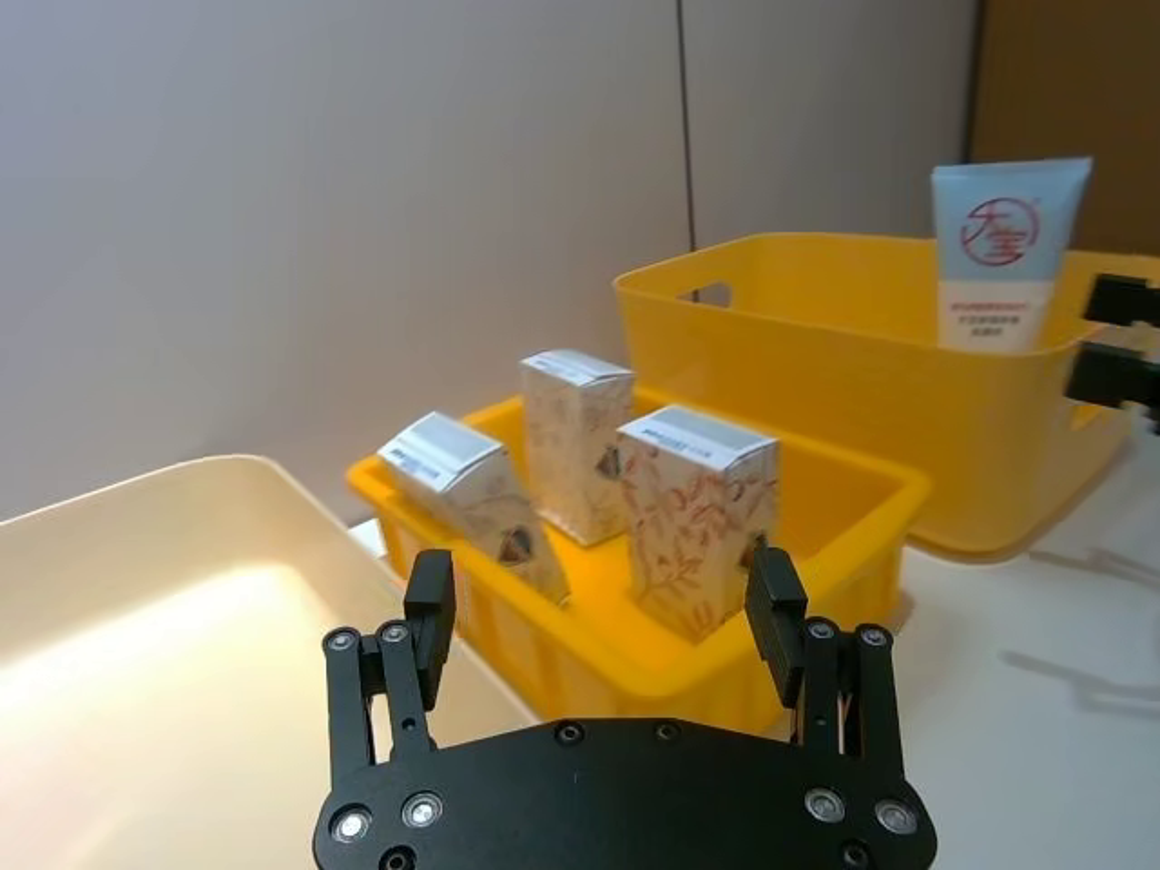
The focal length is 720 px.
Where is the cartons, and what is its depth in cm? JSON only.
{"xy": [693, 510], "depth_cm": 29.6}
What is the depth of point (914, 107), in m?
0.740
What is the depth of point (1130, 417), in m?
0.411
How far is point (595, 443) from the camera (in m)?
0.385
